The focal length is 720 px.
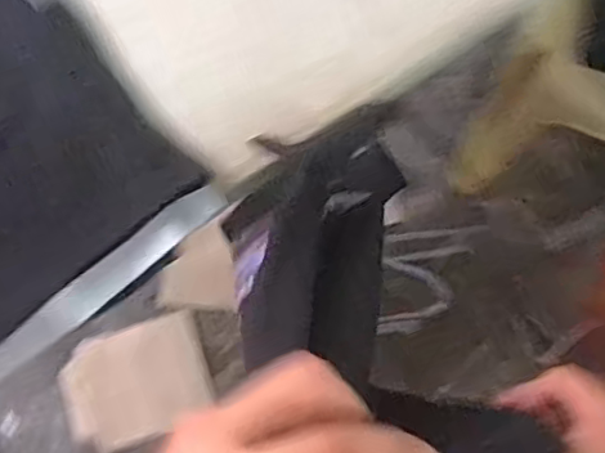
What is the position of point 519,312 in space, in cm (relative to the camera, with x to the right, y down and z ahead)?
(44.5, 17.6, 149.1)

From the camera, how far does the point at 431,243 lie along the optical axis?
5.387 feet

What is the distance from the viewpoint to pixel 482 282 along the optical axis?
1.51 m

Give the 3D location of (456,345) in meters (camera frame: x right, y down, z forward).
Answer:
(0.325, 0.252, 1.526)

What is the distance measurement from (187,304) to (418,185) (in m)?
0.57

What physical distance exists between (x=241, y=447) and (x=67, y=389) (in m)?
1.32

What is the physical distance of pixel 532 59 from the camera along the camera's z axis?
4.199 feet

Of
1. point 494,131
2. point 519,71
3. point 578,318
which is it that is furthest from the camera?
point 494,131

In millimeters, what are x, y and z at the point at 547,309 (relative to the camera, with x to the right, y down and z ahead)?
(497, 169, 1473)

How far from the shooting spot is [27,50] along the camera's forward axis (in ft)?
2.66

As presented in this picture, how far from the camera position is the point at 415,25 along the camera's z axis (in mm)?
856

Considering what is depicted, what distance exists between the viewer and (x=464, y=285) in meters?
1.52

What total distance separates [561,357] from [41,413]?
41.82 inches

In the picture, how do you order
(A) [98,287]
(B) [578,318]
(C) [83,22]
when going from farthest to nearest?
(B) [578,318]
(C) [83,22]
(A) [98,287]

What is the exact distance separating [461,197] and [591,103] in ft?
1.36

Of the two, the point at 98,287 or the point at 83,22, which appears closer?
the point at 98,287

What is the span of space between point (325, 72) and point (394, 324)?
0.80m

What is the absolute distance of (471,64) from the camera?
149.7 cm

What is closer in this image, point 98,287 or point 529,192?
point 98,287

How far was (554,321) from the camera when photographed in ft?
4.83

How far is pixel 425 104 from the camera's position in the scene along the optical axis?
5.118ft

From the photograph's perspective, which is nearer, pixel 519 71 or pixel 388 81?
pixel 388 81

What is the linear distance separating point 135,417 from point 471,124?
3.161 feet
